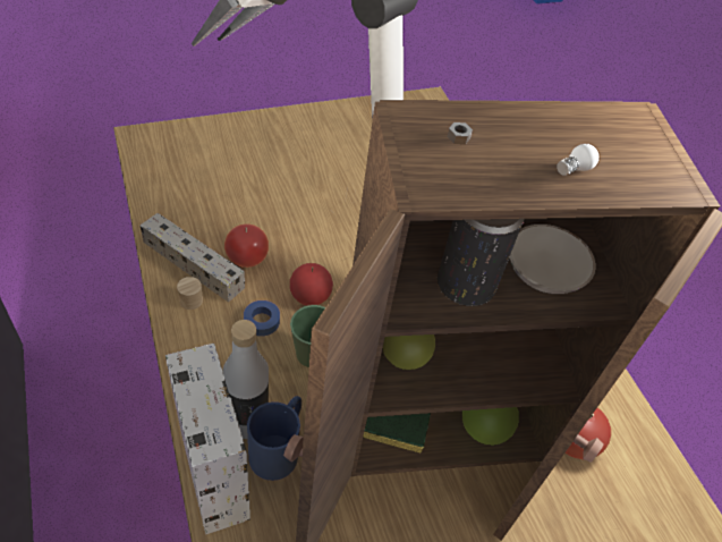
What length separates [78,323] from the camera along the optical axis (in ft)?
6.242

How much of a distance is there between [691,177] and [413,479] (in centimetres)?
56.9

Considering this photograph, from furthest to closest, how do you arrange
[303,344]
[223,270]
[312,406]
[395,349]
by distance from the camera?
[223,270] → [303,344] → [395,349] → [312,406]

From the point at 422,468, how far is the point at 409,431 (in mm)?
56

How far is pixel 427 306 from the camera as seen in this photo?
0.748 meters

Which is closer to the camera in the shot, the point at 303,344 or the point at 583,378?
the point at 583,378

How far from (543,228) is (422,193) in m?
0.255

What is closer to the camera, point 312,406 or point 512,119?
point 312,406

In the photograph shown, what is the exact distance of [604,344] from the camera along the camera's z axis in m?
0.830

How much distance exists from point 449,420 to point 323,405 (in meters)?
0.512

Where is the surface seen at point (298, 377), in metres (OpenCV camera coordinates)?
(-0.097, 0.165, 1.090)

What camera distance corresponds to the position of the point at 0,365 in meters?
1.554

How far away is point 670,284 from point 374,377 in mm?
343

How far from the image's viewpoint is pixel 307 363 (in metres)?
1.092

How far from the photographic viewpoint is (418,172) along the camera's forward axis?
0.622 meters

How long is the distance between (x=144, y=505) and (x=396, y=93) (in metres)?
1.176

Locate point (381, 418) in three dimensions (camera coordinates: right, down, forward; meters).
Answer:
(0.030, 0.215, 1.018)

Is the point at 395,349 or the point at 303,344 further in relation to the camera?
the point at 303,344

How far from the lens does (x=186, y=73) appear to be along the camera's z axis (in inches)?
104.99

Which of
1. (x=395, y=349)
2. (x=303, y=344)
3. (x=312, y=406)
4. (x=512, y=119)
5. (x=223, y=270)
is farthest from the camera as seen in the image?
(x=223, y=270)

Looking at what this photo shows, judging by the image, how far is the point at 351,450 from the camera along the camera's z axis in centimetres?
88.6

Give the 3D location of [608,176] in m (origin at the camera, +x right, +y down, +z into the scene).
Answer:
(0.229, -0.088, 0.646)

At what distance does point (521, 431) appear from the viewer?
1054 mm
